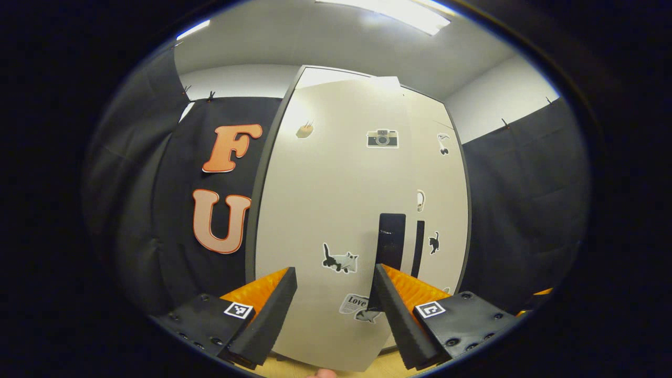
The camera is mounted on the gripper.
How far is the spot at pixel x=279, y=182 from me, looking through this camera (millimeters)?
306 mm

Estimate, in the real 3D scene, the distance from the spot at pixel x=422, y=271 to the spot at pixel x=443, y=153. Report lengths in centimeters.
38.4 cm

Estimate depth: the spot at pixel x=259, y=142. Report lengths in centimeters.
72.6 cm

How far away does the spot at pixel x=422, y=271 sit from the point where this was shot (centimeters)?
32.4 cm

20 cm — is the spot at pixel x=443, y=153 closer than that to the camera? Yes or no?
No

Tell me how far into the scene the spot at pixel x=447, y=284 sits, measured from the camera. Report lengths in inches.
12.8 in

